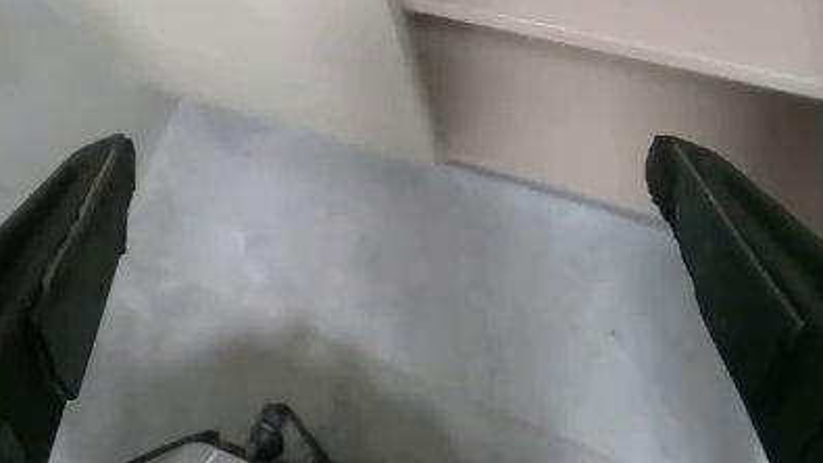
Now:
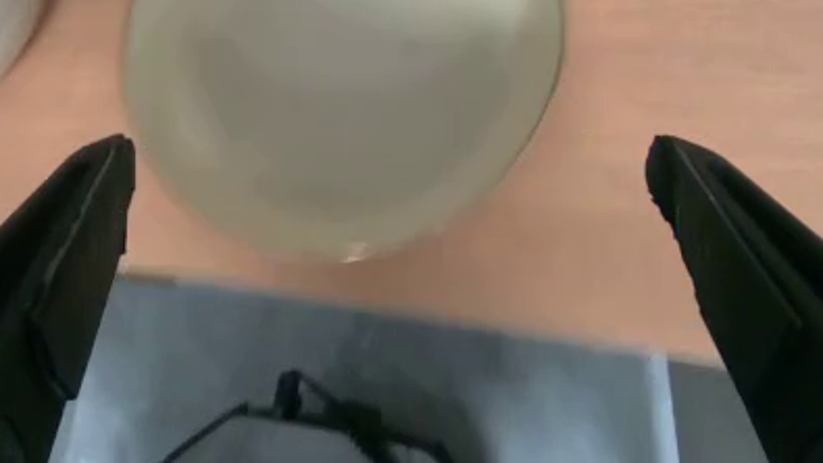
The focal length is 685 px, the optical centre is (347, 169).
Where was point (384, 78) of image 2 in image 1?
out of view
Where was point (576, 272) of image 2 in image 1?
out of view
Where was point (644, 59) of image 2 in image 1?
out of view
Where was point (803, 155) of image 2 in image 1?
out of view
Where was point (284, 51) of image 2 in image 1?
out of view
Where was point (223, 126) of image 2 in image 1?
out of view
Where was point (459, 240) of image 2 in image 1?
out of view
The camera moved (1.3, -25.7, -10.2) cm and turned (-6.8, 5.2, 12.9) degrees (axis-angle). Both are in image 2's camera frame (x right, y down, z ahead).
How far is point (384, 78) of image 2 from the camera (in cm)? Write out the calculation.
Same point in image 1: out of view, so can't triangulate
Depth ≈ 24.5 cm
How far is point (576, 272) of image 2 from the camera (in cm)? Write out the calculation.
Same point in image 1: out of view, so can't triangulate
Depth ≈ 21.8 cm
